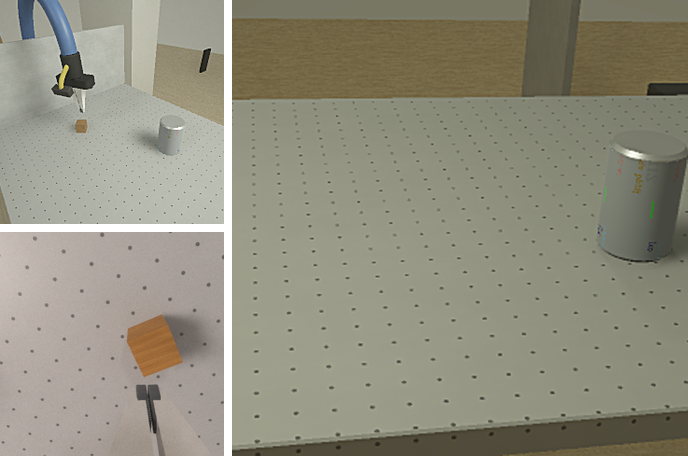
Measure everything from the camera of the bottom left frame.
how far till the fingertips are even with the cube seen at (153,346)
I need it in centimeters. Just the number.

4.5

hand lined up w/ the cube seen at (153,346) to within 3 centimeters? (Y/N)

Y

